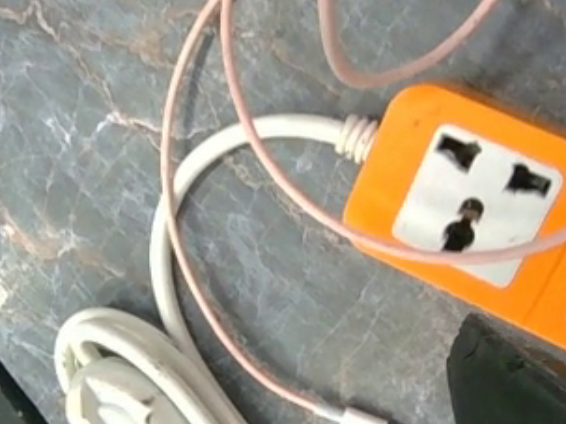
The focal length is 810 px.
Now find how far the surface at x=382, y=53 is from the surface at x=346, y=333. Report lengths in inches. 3.5 in
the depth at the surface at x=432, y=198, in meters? 0.217 m
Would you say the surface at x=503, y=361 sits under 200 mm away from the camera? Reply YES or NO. YES
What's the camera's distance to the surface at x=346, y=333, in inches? 10.4 in
